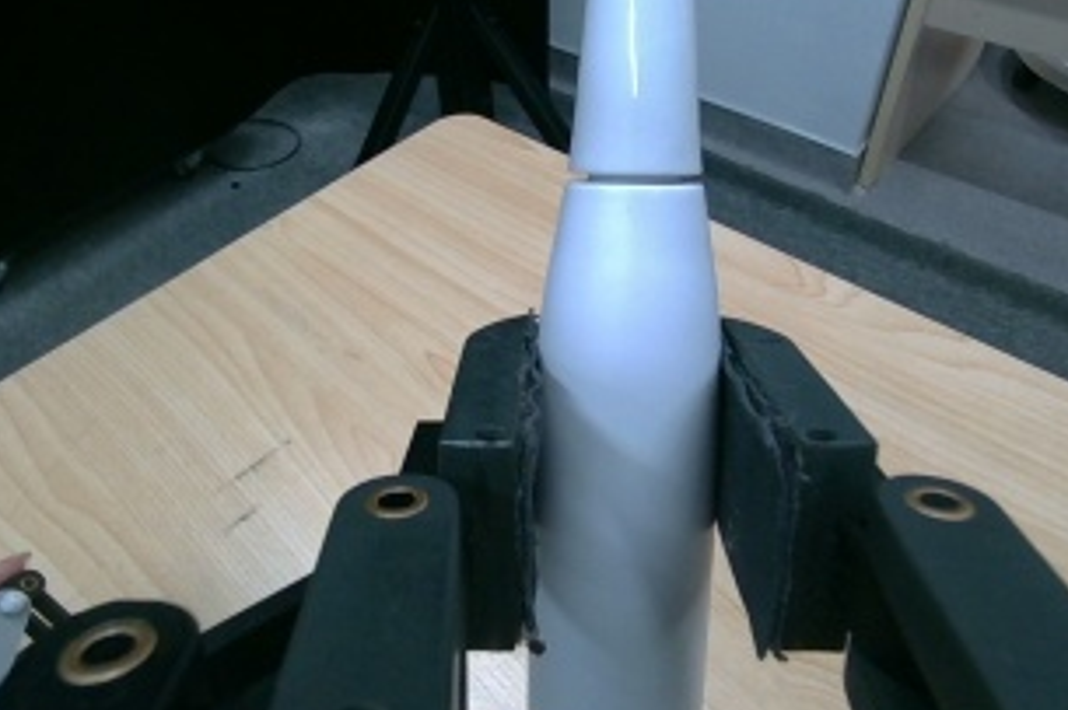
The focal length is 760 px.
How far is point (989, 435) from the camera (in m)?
0.347
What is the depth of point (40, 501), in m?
0.342
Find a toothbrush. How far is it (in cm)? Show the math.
Position in the image: (628, 403)
Edges: (540, 330), (719, 335)
Span in pixels = √((719 − 540)² + (335 − 330)²) = 179 px
Physical span ≈ 2.1 cm
Distance = focal length × physical span ÷ span in pixels = 760 × 2.1 ÷ 179 = 8.9 cm
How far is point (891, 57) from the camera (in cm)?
122.8
